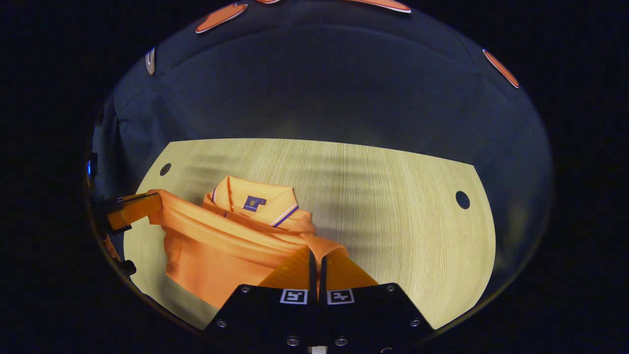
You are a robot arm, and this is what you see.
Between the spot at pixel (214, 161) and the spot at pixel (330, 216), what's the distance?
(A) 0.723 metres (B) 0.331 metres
B

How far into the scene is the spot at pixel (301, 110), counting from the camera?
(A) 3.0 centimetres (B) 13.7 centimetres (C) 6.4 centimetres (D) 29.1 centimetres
D

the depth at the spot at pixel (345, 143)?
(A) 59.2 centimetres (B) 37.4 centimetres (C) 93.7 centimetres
B

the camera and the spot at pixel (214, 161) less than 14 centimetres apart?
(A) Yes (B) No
B

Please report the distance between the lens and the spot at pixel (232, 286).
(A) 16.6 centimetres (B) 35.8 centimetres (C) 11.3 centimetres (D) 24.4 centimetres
A

